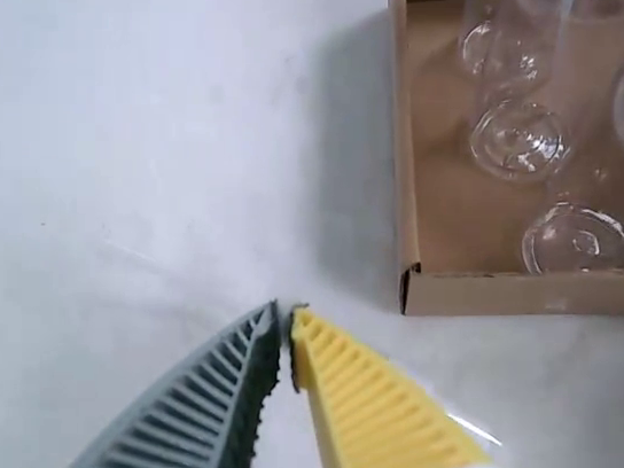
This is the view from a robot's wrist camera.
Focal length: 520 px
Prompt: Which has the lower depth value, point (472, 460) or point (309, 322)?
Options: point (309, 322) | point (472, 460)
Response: point (472, 460)

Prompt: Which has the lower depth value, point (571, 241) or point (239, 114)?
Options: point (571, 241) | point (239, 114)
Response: point (571, 241)

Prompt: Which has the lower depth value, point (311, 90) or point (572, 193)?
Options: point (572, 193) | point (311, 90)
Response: point (572, 193)

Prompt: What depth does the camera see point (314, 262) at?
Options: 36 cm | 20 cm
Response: 20 cm

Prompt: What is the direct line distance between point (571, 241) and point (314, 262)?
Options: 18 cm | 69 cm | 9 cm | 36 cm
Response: 9 cm

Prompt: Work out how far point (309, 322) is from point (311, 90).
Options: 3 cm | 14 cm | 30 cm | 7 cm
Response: 14 cm

